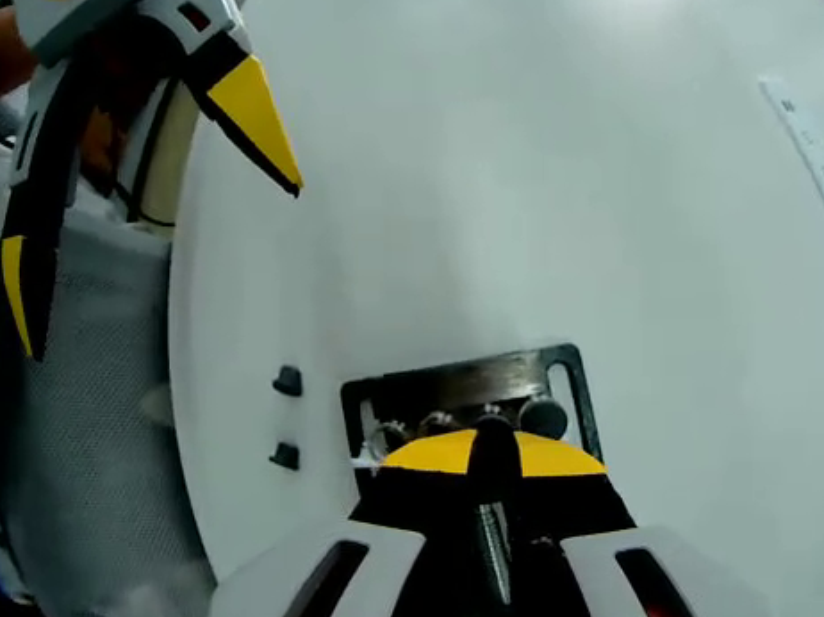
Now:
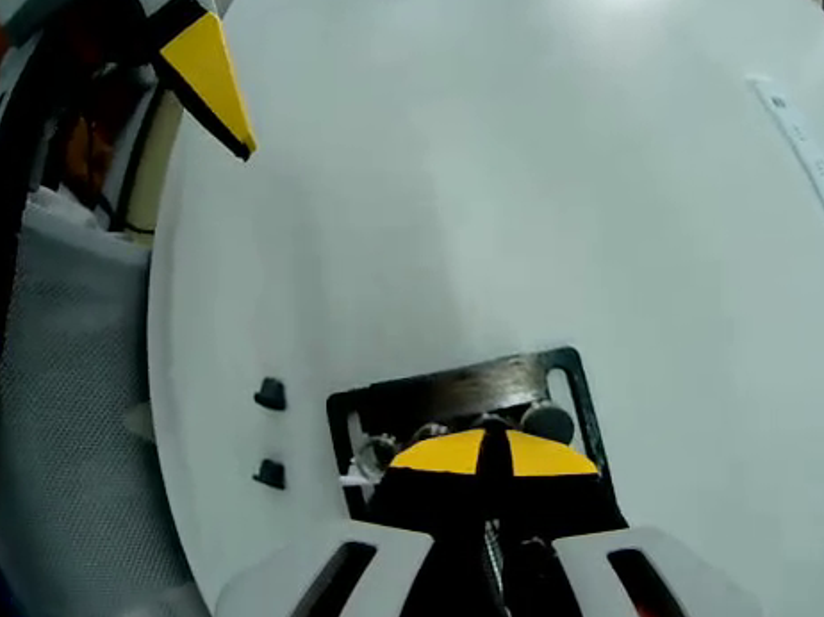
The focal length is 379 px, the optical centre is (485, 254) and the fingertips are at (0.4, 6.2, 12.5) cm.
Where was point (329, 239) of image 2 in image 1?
[345, 236]
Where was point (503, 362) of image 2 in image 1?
[505, 358]
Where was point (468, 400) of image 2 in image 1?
[472, 391]
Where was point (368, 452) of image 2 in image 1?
[379, 437]
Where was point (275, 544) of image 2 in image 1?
[287, 524]
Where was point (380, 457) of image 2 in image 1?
[390, 442]
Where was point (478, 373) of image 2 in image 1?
[483, 367]
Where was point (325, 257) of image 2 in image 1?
[341, 253]
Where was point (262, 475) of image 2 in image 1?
[278, 457]
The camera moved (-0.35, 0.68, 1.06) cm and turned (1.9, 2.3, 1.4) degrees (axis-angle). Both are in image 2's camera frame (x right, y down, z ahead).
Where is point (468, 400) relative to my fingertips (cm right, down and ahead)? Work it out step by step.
In image 1: (472, 391)
Lens distortion: small
With the camera's turn undone = (472, 391) rotated by (-1.9, -2.3, -1.4) degrees = (460, 406)
Parallax in x = 460 - 468 = -8 px, too small to triangulate
Depth by eye ~ 14.7 cm
Right of the camera ~ -0.7 cm
Down from the camera ~ 6.0 cm
Offset = (right, down, depth) - fingertips = (-0.7, 6.0, 14.7) - (0.4, 6.2, 12.5) = (-1.1, -0.2, 2.2) cm
Would closing now pinch that exact spot? no
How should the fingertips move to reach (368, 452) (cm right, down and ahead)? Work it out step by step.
In image 1: (379, 437)
Lens distortion: too large to triangulate
Depth by eye ~ 13.2 cm
Right of the camera ~ -4.7 cm
Down from the camera ~ 7.9 cm
Offset = (right, down, depth) - fingertips = (-4.7, 7.9, 13.2) - (0.4, 6.2, 12.5) = (-5.1, 1.7, 0.7) cm
Would closing now pinch that exact spot? no
